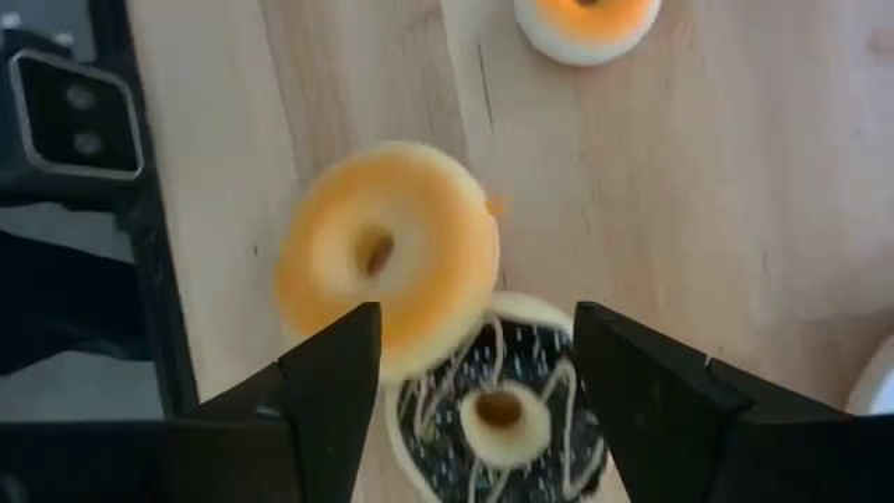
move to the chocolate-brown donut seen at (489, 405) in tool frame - 0.5 centimeters to the right; 5.2 centimeters down; 3.4 centimeters forward
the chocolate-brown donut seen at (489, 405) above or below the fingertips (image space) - below
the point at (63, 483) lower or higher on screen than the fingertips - lower
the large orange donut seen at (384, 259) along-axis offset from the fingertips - 3.9 centimeters
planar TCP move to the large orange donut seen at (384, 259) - 3.0 centimeters to the left; 0.2 centimeters up
